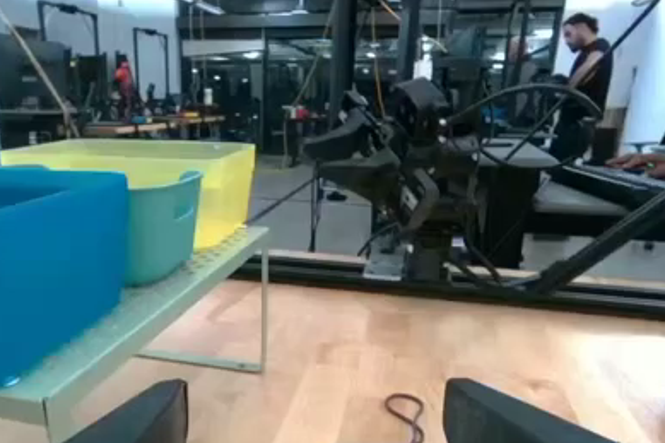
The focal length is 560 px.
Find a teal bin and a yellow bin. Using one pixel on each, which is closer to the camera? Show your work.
Teal bin: at (164, 202), depth ≈ 32.2 cm
Yellow bin: at (153, 163), depth ≈ 39.6 cm
Comparison: 32.2 < 39.6
Closer: teal bin
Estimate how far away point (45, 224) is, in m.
0.22
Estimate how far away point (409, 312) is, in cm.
67.5
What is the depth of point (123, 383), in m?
0.50
